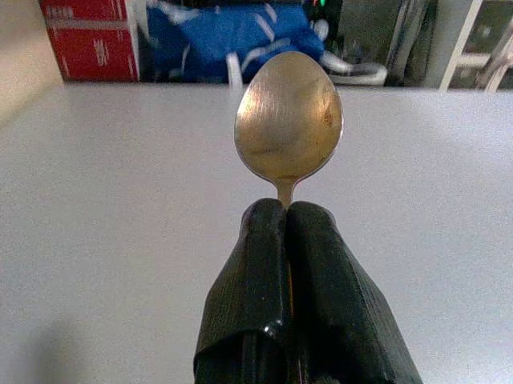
Prompt: What's the gold-coloured spoon near <288, 129>'s width (millimetres)? Roughly is fine.
Response: 46 millimetres

Prompt: How far into the scene is the gold-coloured spoon near <288, 129>, counting from the camera (millimetres)? Roughly is fine.
Response: 131 millimetres

